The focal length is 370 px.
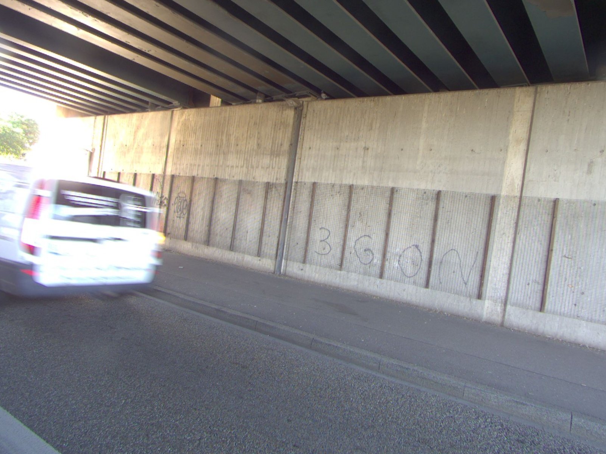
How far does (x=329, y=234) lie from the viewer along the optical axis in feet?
30.2

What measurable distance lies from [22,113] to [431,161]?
3439 inches

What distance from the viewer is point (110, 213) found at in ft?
16.4

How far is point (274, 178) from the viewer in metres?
10.3

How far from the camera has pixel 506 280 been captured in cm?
691

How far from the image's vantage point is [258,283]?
27.8ft

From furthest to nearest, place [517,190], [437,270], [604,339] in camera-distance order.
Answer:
[437,270]
[517,190]
[604,339]

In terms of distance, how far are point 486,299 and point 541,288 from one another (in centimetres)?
97

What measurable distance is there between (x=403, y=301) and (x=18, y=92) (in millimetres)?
17610

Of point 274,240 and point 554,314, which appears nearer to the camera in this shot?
point 554,314

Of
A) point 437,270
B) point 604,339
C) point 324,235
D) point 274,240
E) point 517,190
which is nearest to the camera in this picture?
point 604,339

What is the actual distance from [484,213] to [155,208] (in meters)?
5.93

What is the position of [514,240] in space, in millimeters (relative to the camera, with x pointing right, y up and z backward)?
(4037, -247, -6877)

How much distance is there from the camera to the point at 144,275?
548 cm

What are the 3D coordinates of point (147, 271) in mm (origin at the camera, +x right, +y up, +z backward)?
(-2219, -612, -5523)

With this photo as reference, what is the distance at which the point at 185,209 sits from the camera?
12.4 metres

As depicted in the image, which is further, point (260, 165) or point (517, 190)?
point (260, 165)

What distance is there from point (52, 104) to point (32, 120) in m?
68.7

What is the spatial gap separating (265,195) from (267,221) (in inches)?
26.8

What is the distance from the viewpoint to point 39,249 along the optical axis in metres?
4.39

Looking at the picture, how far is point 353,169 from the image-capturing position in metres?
8.96

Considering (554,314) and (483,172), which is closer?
(554,314)

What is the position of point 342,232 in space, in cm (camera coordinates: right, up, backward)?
(97, -14, -896)
